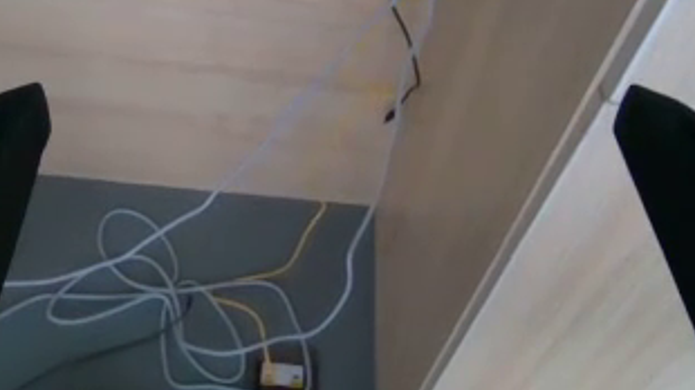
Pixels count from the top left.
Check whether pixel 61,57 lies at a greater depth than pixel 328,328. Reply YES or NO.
NO
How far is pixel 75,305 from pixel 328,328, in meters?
0.409
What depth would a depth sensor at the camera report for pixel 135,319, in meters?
1.190
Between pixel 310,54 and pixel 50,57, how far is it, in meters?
0.383
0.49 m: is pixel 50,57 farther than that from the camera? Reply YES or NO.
YES
